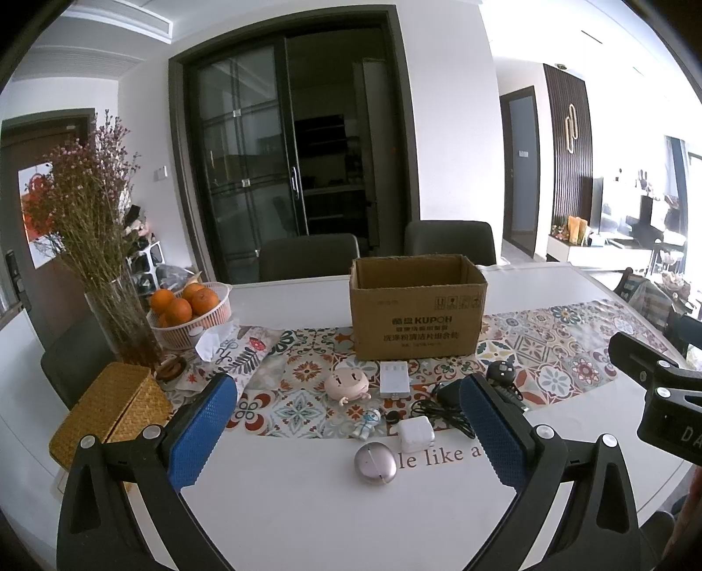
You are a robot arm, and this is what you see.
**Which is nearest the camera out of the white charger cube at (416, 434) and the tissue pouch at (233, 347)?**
The white charger cube.

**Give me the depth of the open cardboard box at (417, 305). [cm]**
Around 43.0cm.

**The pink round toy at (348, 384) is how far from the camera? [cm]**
Around 40.8cm.

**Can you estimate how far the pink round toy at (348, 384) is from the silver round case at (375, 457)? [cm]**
Around 13.4cm.

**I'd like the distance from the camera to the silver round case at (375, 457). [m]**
Around 0.295m.

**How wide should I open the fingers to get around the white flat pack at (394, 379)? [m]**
Around 0.051m.

